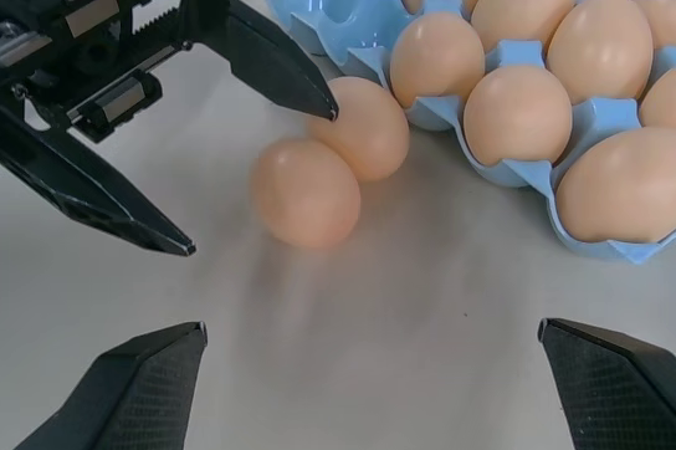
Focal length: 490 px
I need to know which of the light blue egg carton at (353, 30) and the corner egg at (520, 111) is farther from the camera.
light blue egg carton
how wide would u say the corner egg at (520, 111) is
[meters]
0.039
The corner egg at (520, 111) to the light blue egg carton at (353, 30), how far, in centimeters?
11.4
